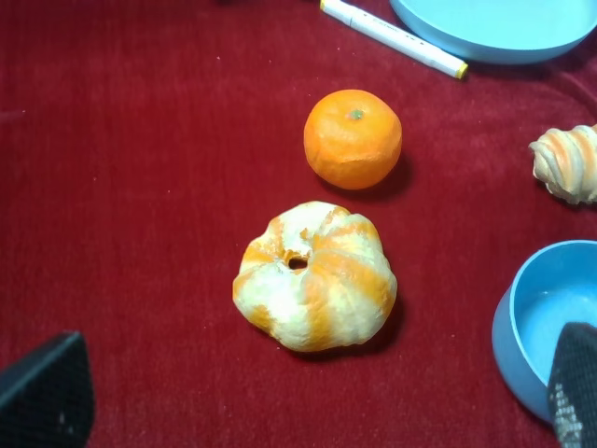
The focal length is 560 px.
Operator: Give your best guess for how wide the bread roll is. Use a full sentence.
Robot: Edge to edge, the bread roll spans 11 cm.
Operator: What would you say the width of the mandarin is? Use a full sentence.
Robot: The width of the mandarin is 7 cm.
Operator: From the mandarin at [354, 139], how far is the bread roll at [316, 276]? Use a full sentence.
Robot: The distance separating the mandarin and the bread roll is roughly 11 cm.
